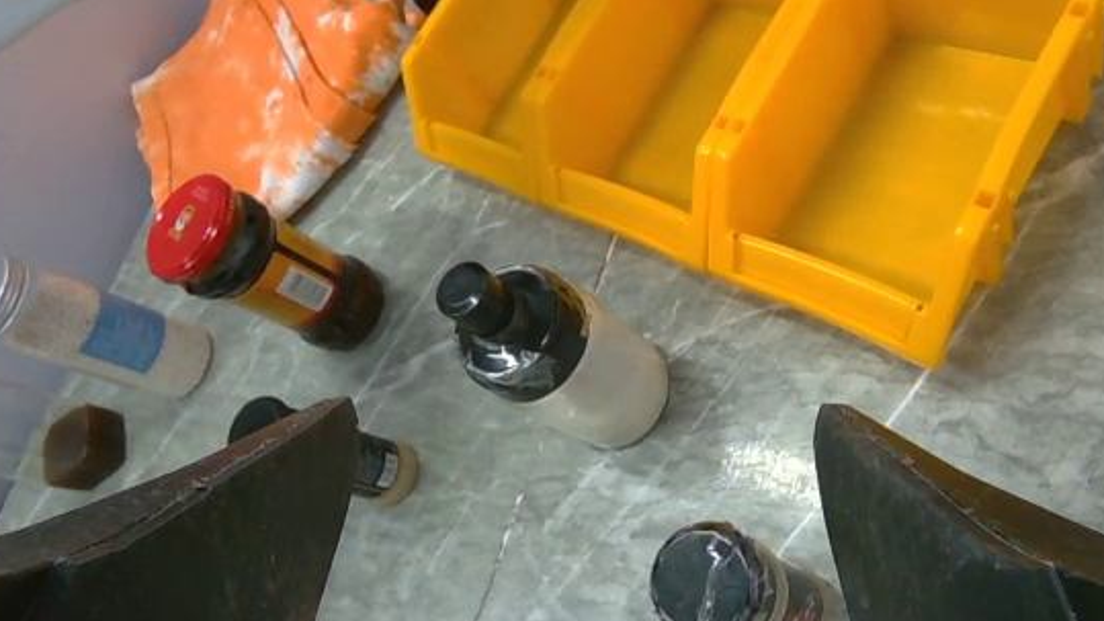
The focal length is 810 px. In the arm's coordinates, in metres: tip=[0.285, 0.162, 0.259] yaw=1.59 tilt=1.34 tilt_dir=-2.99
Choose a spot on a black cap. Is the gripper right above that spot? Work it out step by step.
Black cap: pixel (709, 581)
Going straight down, the gripper lands at: (873, 579)
Gap right in the picture: about -0.032 m
Gap up in the picture: about -0.010 m
Picture right, in the arm's axes = (cos(yaw), sin(yaw)) = (cos(1.59), sin(1.59)) = (-0.019, 1.000)
Picture up, in the arm's axes = (-sin(yaw), cos(yaw)) = (-1.000, -0.019)
Move = gap right * picture right + gap up * picture up = -0.032 * (-0.019, 1.000) + (-0.010) * (-1.000, -0.019) = (0.011, -0.032) m
Goal = tip + move = (0.285, 0.162) + (0.011, -0.032) = (0.296, 0.130) m
Length of the move = sqrt(0.011^2 + (-0.032)^2) = 0.034 m
Lined up (within 0.02 m)? 0.034 >= 0.02, so no
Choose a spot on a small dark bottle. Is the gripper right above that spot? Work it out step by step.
Small dark bottle: pixel (541, 345)
Going straight down, the gripper lands at: (873, 579)
Gap right in the picture: about -0.100 m
Gap up in the picture: about 0.086 m
Picture right, in the arm's axes = (cos(yaw), sin(yaw)) = (cos(1.59), sin(1.59)) = (-0.019, 1.000)
Picture up, in the arm's axes = (-sin(yaw), cos(yaw)) = (-1.000, -0.019)
Move = gap right * picture right + gap up * picture up = -0.100 * (-0.019, 1.000) + 0.086 * (-1.000, -0.019) = (-0.084, -0.102) m
Goal = tip + move = (0.285, 0.162) + (-0.084, -0.102) = (0.201, 0.060) m
Length of the move = sqrt((-0.084)^2 + (-0.102)^2) = 0.132 m
Lined up (within 0.02 m)? 0.132 >= 0.02, so no
